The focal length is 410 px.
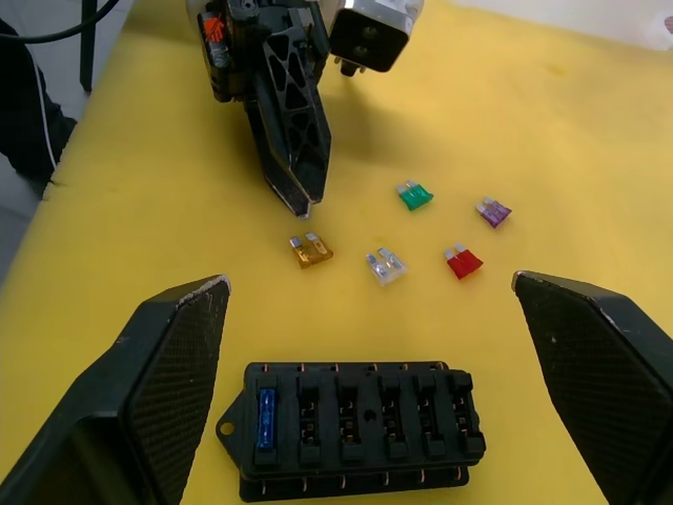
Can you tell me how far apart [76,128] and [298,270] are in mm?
149

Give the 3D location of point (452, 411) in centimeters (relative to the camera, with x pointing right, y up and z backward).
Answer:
(4.6, -6.5, -16.3)

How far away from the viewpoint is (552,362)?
0.290 ft

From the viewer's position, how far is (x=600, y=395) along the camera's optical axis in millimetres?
72

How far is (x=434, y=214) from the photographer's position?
25.8 centimetres

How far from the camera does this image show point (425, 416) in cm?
16.3

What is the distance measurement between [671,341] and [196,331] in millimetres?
83

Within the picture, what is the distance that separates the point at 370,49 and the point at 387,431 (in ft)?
0.652

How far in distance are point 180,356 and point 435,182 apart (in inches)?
9.01

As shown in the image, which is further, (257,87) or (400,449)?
(257,87)

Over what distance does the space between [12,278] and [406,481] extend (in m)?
0.189

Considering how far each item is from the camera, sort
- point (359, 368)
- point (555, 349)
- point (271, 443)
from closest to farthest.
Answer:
point (555, 349), point (271, 443), point (359, 368)

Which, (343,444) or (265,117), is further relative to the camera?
(265,117)

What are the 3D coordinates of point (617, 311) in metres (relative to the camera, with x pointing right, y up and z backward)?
(0.049, -0.011, -0.071)

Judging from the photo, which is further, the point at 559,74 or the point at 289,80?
the point at 559,74

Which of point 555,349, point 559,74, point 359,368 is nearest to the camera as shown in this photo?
point 555,349

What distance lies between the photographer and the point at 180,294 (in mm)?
83

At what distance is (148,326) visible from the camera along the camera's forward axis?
2.73 inches

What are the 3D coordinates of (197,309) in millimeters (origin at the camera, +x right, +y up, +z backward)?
(-27, -12, -81)

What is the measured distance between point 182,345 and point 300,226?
15.6 centimetres

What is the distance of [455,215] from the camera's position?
0.262 m

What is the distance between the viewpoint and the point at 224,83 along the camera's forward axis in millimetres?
207

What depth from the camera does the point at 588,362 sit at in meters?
0.075
